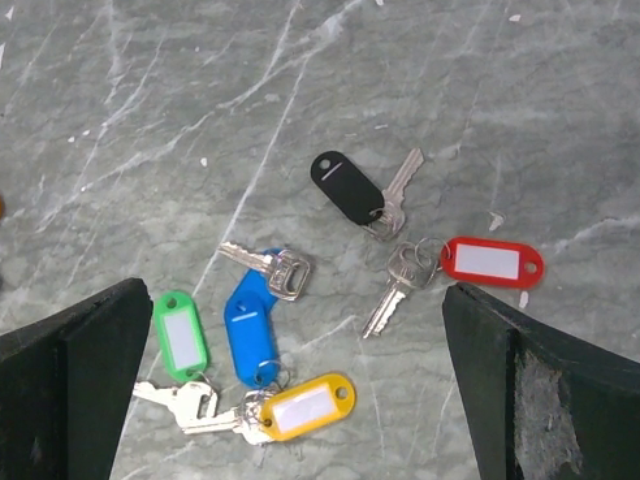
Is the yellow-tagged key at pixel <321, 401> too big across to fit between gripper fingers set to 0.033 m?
No
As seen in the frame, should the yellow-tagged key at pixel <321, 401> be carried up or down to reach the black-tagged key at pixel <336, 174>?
up
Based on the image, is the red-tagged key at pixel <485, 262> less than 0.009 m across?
No
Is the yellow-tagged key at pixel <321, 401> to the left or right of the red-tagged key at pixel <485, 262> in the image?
left
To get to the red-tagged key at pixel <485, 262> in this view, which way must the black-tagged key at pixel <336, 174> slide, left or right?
right
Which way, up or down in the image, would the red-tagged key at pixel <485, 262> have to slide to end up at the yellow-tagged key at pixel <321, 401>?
down
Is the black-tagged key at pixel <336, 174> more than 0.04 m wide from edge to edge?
No
